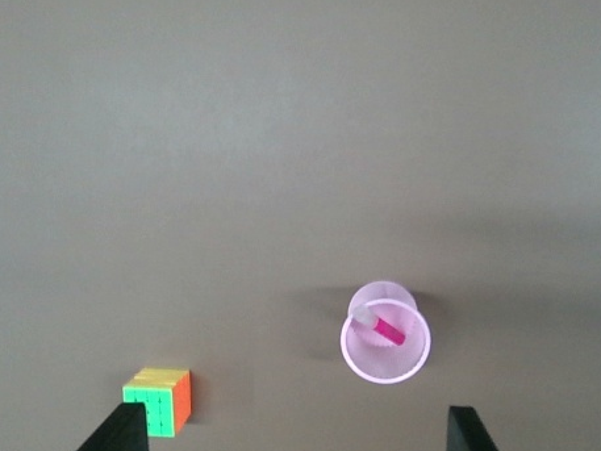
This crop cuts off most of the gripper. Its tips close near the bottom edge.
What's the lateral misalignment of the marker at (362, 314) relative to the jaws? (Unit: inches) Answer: 1.7 in right
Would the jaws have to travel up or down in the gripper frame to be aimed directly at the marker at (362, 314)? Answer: down
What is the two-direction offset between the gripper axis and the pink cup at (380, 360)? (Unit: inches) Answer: 2.6 in right, 4.1 in down
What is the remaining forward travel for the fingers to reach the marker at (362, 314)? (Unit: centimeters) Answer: 34.1 cm
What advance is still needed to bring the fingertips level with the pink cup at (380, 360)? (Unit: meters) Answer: 0.403 m
